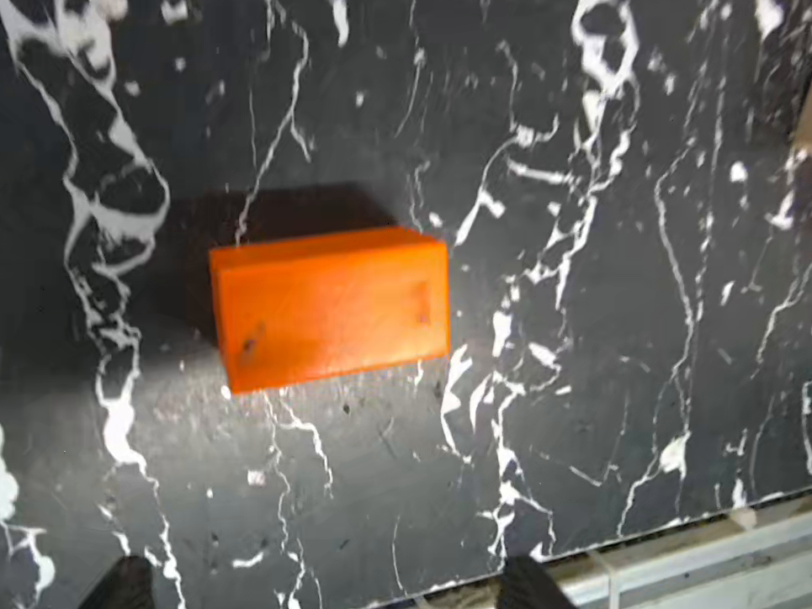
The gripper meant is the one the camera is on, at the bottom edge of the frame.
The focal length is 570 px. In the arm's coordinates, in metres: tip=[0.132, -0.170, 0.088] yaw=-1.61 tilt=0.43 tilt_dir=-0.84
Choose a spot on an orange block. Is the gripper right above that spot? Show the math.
Orange block: at (326, 305)
Going straight down, the gripper lands at: (248, 406)
Error right in the image ~ 0.015 m
Error up in the image ~ 0.035 m
Image right, in the arm's axes = (cos(yaw), sin(yaw)) = (cos(-1.61), sin(-1.61)) = (-0.039, -0.999)
Image up, in the arm's axes = (-sin(yaw), cos(yaw)) = (0.999, -0.039)
Move = error right * image right + error up * image up = 0.015 * (-0.039, -0.999) + 0.035 * (0.999, -0.039) = (0.034, -0.016) m
Goal = tip + move = (0.132, -0.170) + (0.034, -0.016) = (0.166, -0.186) m
Distance to move = sqrt(0.034**2 + (-0.016)**2) = 0.038 m
Lined up (within 0.02 m)? 0.038 >= 0.02, so no
